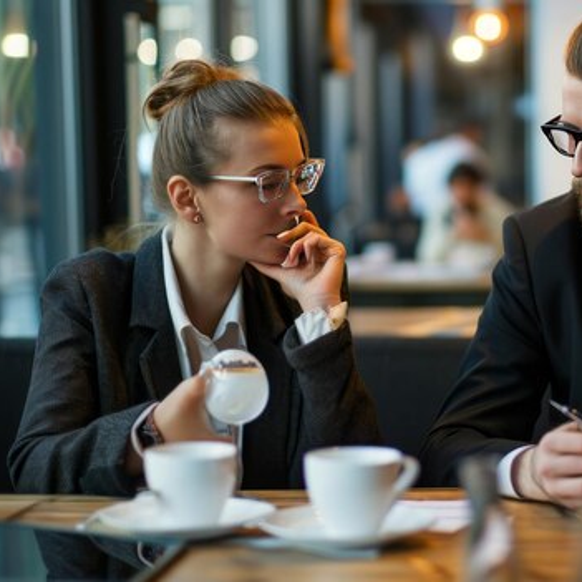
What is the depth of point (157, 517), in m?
1.412
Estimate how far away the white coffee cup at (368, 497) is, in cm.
131.4
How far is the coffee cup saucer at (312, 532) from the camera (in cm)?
137.8
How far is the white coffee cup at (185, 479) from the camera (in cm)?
134.3
